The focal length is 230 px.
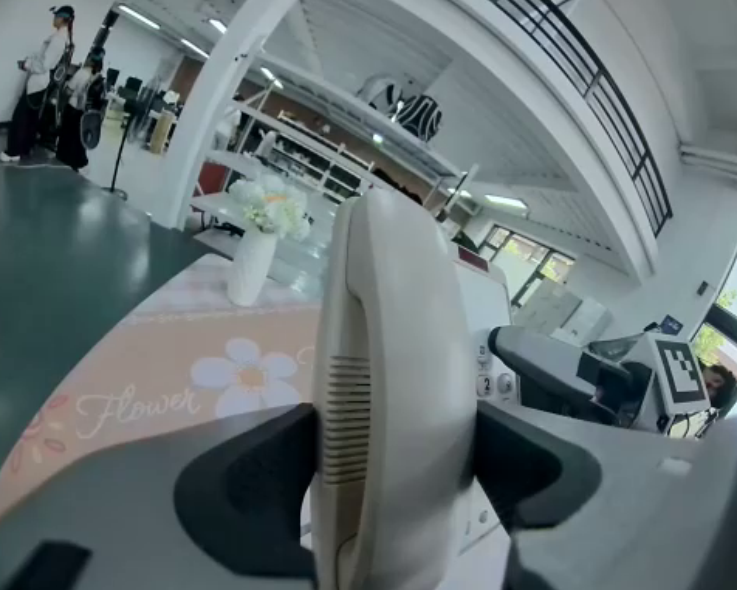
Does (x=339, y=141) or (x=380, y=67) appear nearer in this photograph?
(x=380, y=67)

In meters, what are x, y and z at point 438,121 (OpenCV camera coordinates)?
(0.509, -1.320, 1.463)

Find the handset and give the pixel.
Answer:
(386, 397)

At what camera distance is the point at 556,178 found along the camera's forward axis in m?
2.077

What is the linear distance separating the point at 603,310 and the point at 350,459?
384.4 centimetres

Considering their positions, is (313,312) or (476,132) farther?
(476,132)

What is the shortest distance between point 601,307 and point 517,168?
2.274m

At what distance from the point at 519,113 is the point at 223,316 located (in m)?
2.285

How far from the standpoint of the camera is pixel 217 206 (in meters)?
1.740

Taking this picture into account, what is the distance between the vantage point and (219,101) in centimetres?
124.3

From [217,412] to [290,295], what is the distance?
35.8cm

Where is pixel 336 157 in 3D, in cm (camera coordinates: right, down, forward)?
(-23.9, -96.3, 149.4)

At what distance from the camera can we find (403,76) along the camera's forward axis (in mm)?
2207

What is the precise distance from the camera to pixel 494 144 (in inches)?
95.84

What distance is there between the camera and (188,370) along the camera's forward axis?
0.965ft

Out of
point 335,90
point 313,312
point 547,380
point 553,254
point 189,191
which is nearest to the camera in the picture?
point 547,380

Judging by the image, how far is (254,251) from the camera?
1.358 ft

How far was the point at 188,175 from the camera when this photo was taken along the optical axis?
1.472m
